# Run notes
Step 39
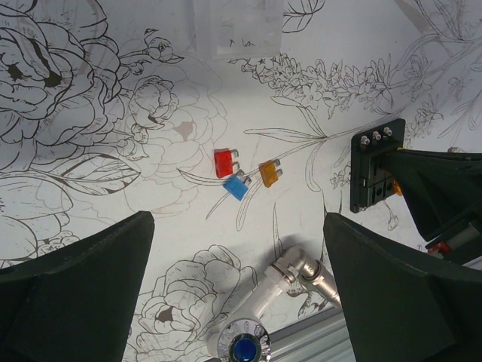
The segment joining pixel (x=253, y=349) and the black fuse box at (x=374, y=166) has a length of 18.7 cm.
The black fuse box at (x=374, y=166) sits 27.1 cm from the camera.
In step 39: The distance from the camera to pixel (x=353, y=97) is 25.8 cm.
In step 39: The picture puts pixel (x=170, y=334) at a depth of 25.3 cm.
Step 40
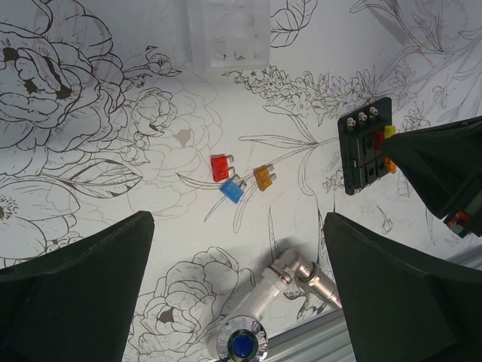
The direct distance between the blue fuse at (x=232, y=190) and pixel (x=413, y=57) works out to 23.8 cm.
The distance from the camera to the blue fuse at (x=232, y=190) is 24.3 cm.
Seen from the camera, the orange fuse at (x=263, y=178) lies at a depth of 25.2 cm.
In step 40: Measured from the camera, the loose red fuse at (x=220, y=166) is 23.0 cm away.
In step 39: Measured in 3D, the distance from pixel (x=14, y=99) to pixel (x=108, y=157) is 5.3 cm.
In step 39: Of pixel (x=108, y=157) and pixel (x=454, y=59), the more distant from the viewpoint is pixel (x=454, y=59).
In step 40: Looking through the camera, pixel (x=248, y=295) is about 29.1 cm away.
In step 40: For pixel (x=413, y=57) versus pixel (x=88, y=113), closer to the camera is pixel (x=88, y=113).
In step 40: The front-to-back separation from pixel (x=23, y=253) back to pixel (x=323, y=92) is 7.4 cm.
